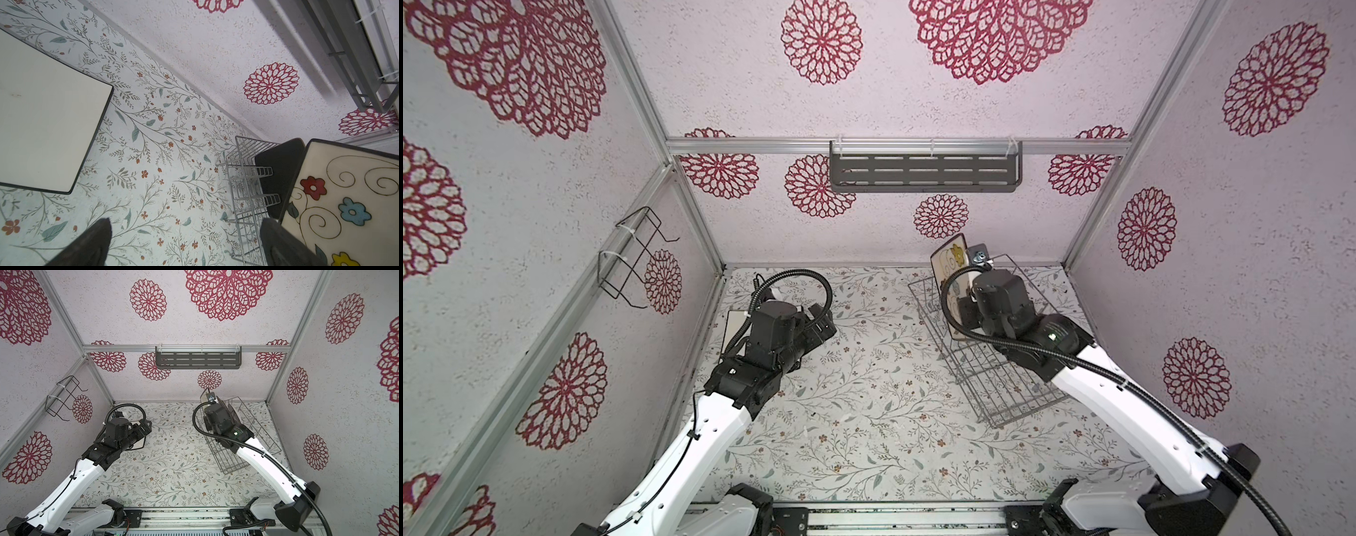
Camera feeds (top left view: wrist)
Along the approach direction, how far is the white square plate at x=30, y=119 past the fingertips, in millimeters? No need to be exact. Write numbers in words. one hundred eighty-three millimetres
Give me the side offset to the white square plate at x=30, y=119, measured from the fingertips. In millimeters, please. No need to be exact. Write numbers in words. left: two hundred forty-nine millimetres
